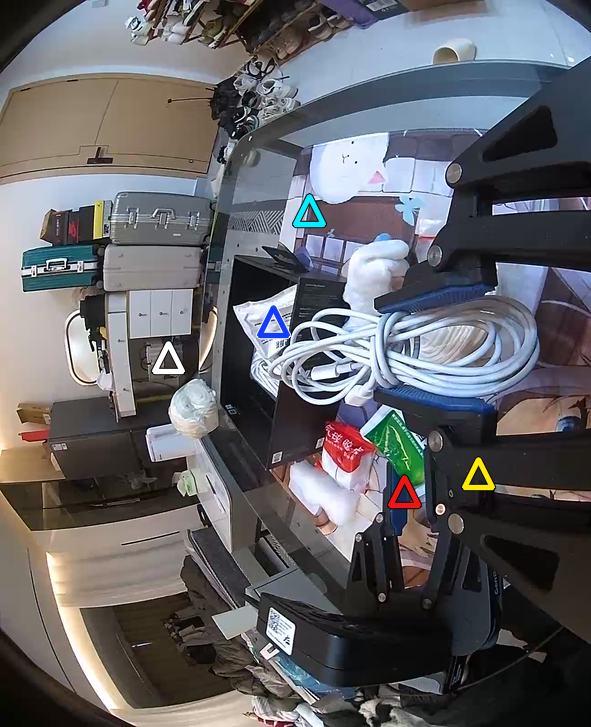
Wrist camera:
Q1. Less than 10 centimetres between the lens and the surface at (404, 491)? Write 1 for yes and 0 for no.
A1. 0

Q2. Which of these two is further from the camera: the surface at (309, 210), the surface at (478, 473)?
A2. The surface at (309, 210) is deeper.

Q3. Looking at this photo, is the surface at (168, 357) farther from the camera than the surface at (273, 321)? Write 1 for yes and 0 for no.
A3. 1

